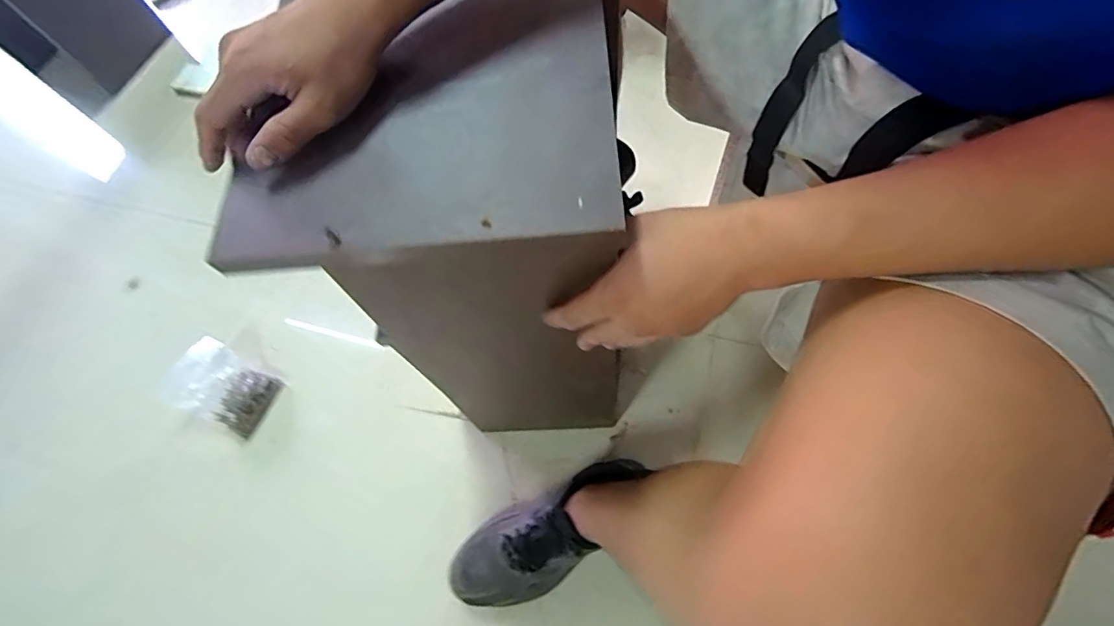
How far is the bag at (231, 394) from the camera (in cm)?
80.1
